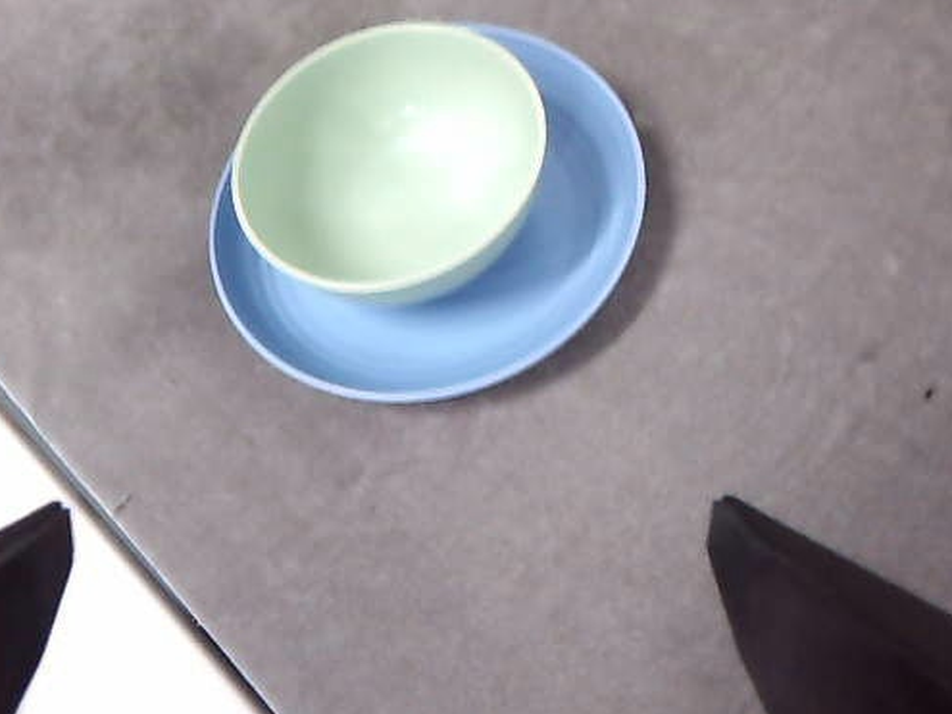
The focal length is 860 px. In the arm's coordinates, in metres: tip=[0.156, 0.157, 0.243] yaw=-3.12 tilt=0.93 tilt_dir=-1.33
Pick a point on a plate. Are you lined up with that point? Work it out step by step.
Plate: at (587, 226)
Where the gripper would land if lowered vertically: (562, 706)
Gap right in the picture ≈ 0.030 m
Gap up in the picture ≈ 0.190 m
Picture right, in the arm's axes = (cos(yaw), sin(yaw)) = (cos(-3.12), sin(-3.12)) = (-1.000, -0.022)
Picture up, in the arm's axes = (-sin(yaw), cos(yaw)) = (0.022, -1.000)
Move = gap right * picture right + gap up * picture up = 0.030 * (-1.000, -0.022) + 0.190 * (0.022, -1.000) = (-0.026, -0.191) m
Target = tip + move = (0.156, 0.157) + (-0.026, -0.191) = (0.130, -0.034) m
Length of the move = sqrt((-0.026)^2 + (-0.191)^2) = 0.193 m
Lined up (within 0.02 m)? 0.193 >= 0.02, so no
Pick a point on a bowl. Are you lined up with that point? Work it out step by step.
Bowl: at (393, 153)
Where the gripper would land if lowered vertically: (562, 706)
Gap right in the picture ≈ -0.055 m
Gap up in the picture ≈ 0.241 m
Picture right, in the arm's axes = (cos(yaw), sin(yaw)) = (cos(-3.12), sin(-3.12)) = (-1.000, -0.022)
Picture up, in the arm's axes = (-sin(yaw), cos(yaw)) = (0.022, -1.000)
Move = gap right * picture right + gap up * picture up = -0.055 * (-1.000, -0.022) + 0.241 * (0.022, -1.000) = (0.060, -0.240) m
Target = tip + move = (0.156, 0.157) + (0.060, -0.240) = (0.216, -0.083) m
Length of the move = sqrt(0.060^2 + (-0.240)^2) = 0.247 m
Lined up (within 0.02 m)? 0.247 >= 0.02, so no
